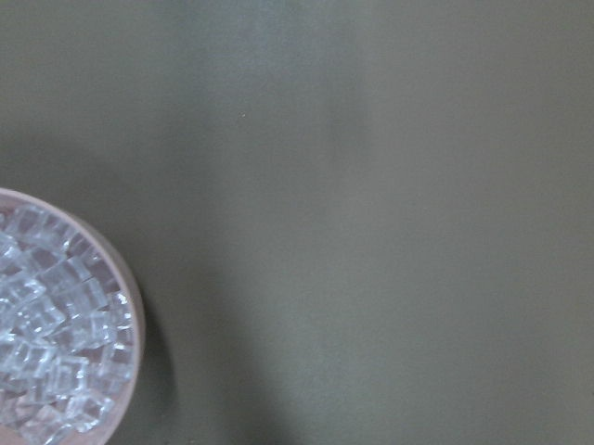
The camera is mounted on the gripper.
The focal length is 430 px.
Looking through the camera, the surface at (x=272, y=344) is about 37 cm away.
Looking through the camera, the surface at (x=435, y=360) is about 37 cm away.
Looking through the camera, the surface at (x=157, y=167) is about 36 cm away.
